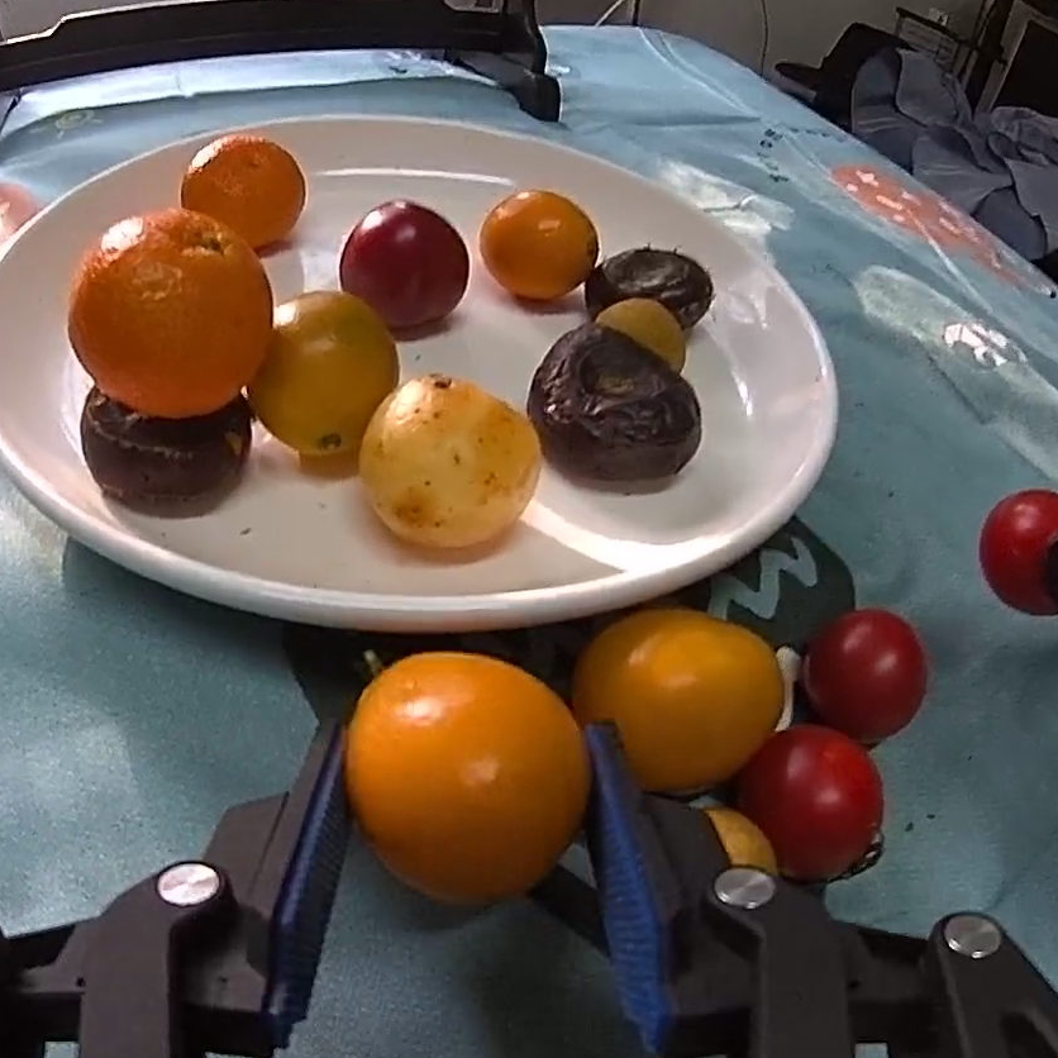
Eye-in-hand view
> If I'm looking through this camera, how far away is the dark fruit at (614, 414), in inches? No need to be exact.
7 inches
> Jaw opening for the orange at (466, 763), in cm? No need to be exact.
3 centimetres
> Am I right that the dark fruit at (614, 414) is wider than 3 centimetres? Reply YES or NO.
YES
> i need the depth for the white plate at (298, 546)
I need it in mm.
174 millimetres
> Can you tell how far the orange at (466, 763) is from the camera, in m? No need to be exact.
0.10 metres
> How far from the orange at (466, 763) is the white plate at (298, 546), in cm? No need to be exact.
9 centimetres
